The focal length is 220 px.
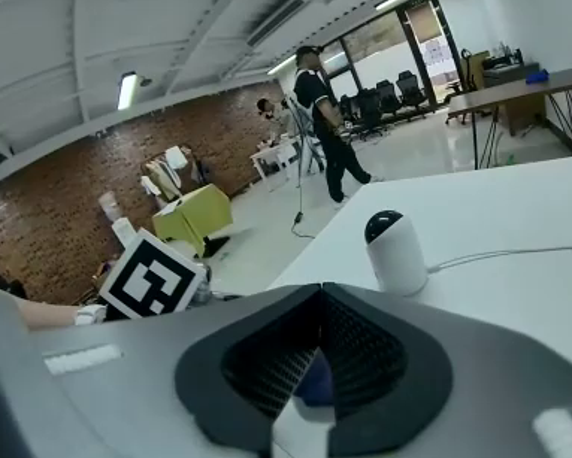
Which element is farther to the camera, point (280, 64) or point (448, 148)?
point (280, 64)

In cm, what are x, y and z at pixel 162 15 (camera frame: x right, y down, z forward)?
(-161.5, -237.0, 182.3)

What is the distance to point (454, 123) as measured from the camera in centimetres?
273.9

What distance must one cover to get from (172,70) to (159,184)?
2052 millimetres

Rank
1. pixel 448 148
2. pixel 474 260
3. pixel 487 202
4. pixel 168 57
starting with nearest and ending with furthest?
pixel 474 260 → pixel 487 202 → pixel 448 148 → pixel 168 57

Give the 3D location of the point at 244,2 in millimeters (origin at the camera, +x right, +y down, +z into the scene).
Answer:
(-730, -3038, 2173)

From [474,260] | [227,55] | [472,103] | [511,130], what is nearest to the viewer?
[474,260]

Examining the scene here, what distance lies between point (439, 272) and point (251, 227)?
285.8 centimetres

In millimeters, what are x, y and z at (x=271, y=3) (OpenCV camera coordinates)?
(-378, -3342, 2406)

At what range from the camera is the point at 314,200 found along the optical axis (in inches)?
115.00

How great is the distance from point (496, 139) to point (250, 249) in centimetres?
303.1

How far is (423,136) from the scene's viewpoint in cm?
297.3

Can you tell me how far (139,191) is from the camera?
3.958 meters

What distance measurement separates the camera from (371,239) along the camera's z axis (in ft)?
0.916

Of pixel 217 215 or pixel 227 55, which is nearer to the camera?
pixel 217 215

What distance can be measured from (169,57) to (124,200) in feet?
8.545

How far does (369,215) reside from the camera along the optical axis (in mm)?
508

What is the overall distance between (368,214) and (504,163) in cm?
198.7

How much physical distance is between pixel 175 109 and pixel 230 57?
155.9cm

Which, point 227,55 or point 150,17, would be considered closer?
point 150,17

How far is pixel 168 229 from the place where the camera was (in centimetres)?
260.2

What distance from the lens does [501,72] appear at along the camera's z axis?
1344mm

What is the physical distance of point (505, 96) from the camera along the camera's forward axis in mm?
782
